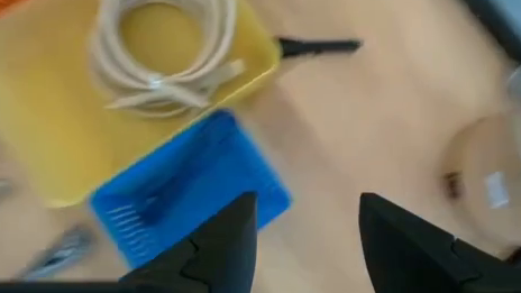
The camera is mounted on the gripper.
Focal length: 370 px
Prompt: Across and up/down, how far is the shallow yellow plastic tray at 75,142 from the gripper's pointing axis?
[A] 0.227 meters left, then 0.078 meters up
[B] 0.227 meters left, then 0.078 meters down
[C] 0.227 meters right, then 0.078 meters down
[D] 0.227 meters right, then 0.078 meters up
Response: [B] 0.227 meters left, then 0.078 meters down

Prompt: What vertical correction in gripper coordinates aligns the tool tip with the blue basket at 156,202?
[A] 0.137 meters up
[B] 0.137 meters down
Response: [B] 0.137 meters down

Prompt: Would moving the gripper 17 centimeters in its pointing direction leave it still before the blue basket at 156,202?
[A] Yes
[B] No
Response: [A] Yes

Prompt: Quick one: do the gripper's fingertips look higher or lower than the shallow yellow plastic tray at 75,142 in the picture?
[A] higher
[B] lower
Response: [B] lower

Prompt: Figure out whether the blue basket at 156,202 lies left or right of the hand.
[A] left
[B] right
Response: [A] left

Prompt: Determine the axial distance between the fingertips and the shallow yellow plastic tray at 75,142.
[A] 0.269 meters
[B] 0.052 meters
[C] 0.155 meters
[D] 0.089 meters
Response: [A] 0.269 meters

